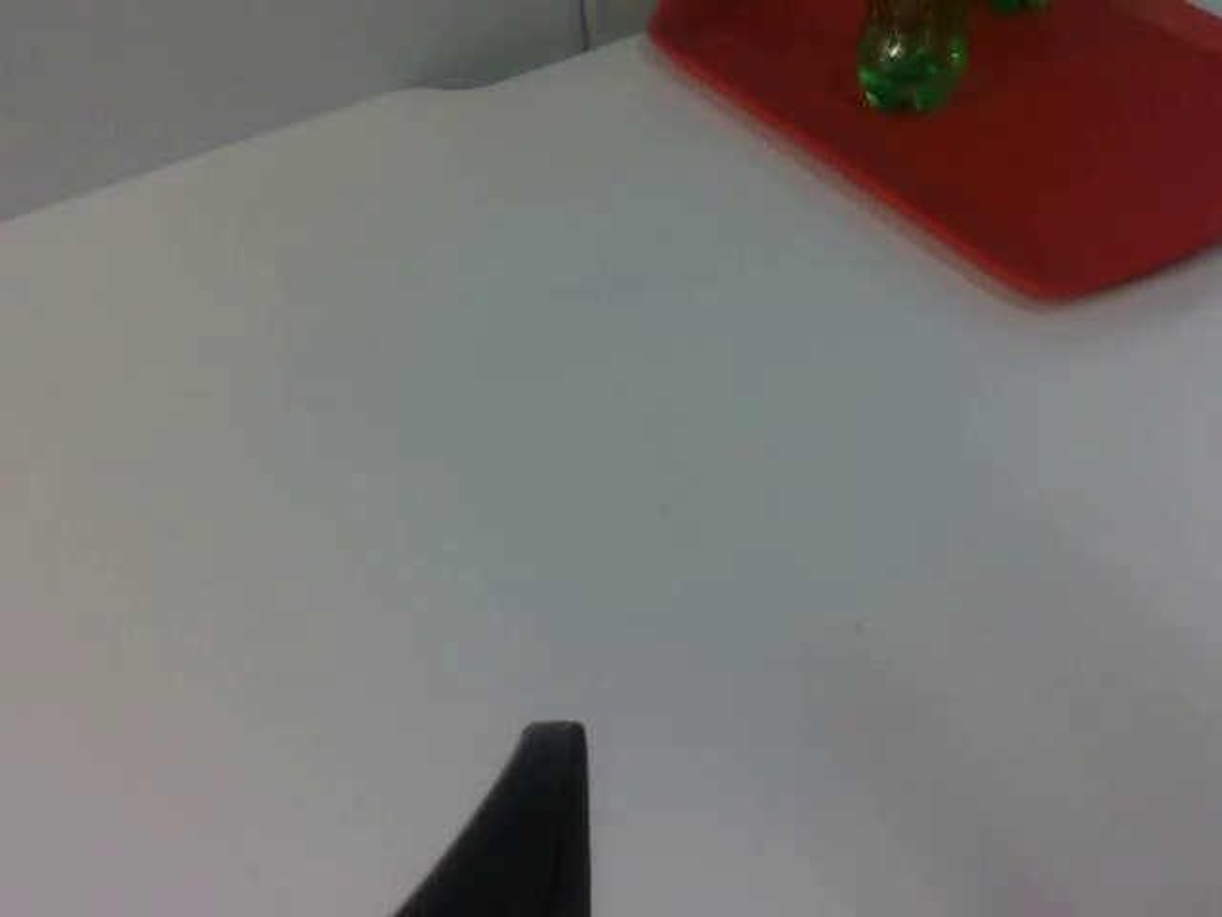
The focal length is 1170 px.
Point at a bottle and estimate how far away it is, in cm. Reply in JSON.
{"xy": [913, 39], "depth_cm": 64.3}
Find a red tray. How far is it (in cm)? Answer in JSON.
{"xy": [1066, 170], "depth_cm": 62.9}
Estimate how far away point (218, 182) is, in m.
0.691
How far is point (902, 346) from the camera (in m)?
0.557
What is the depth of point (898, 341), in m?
0.560
